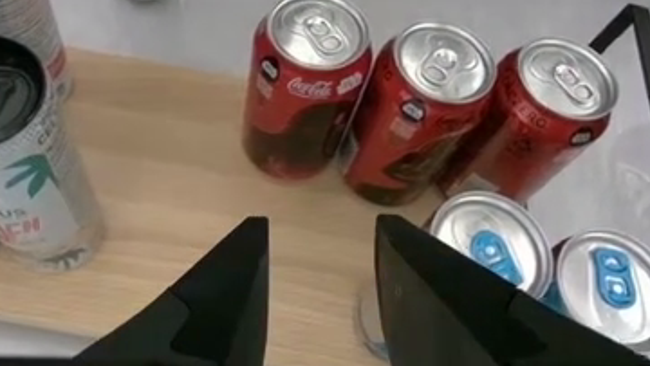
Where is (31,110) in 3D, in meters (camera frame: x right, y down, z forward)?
(-0.116, -0.028, 0.218)

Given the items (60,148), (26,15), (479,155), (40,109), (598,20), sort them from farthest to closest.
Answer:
(598,20) > (479,155) > (26,15) > (60,148) > (40,109)

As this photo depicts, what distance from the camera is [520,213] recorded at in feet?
0.865

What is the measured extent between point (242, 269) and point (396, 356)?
1.21 inches

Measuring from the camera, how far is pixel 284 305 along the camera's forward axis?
1.178 feet

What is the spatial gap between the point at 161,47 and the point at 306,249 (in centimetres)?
22.5

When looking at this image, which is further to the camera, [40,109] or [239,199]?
[239,199]

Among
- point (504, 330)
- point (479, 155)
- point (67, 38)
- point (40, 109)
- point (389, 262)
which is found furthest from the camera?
point (67, 38)

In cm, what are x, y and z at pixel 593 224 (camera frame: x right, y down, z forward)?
(20.9, 3.1, 48.6)

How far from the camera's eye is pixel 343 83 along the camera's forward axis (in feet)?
1.002

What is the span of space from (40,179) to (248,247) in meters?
0.190

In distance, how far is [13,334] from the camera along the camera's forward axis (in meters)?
0.363

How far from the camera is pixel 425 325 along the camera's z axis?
83 mm

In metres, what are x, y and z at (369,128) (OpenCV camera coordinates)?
(0.024, -0.032, 0.339)

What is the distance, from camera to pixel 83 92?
39.2 centimetres

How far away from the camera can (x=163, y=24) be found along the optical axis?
0.489 m

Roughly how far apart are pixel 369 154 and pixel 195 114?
131 mm

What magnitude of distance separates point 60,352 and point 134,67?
0.654 ft

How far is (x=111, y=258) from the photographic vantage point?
348mm

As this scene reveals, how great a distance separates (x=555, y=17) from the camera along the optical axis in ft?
1.922

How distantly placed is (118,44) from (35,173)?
0.264 m

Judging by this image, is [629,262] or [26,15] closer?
[629,262]

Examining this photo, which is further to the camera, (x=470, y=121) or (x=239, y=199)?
(x=239, y=199)
